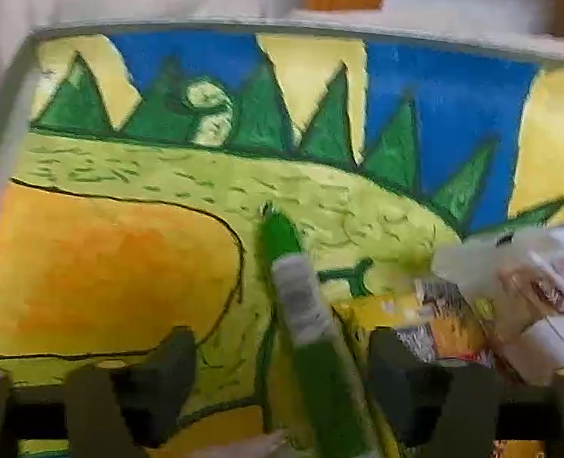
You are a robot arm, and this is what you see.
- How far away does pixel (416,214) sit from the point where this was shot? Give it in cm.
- 25.0 centimetres
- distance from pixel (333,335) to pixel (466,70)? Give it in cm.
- 16.1 centimetres
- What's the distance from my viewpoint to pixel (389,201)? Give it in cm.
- 25.3 centimetres
